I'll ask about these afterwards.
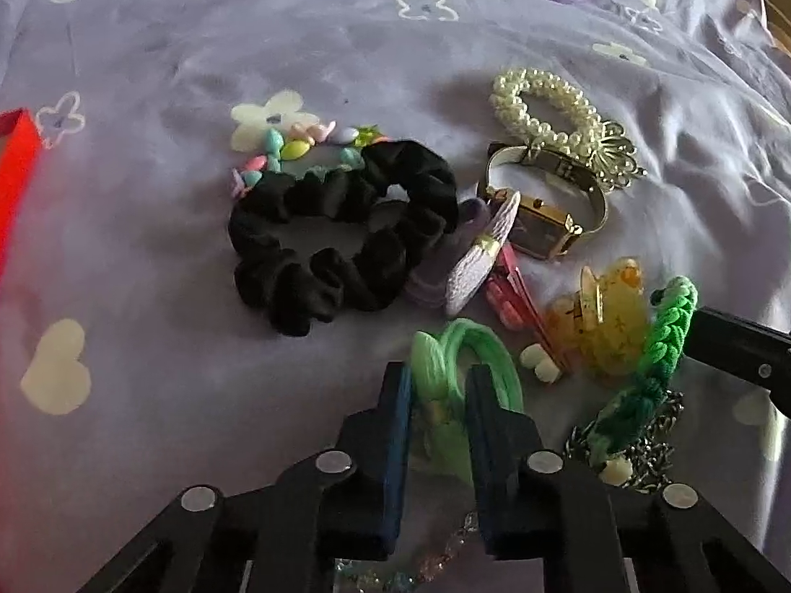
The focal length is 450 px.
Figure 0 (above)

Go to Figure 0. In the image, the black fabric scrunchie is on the left.
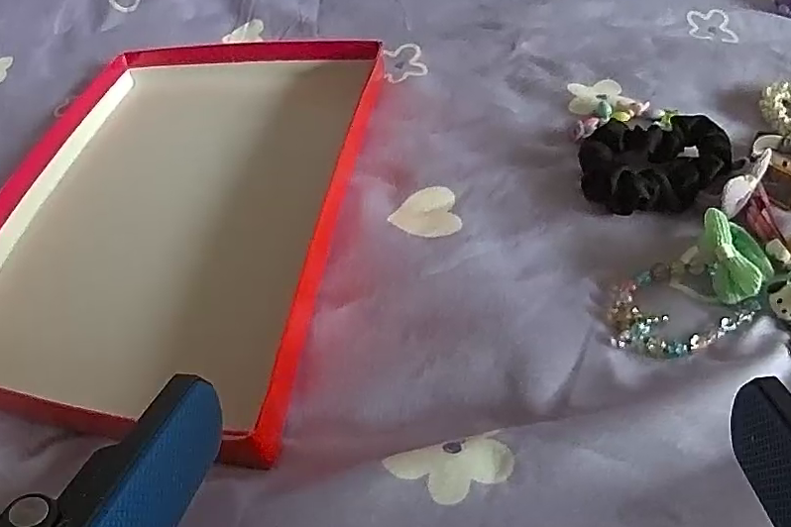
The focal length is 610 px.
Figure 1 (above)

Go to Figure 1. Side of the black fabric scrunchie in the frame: right.
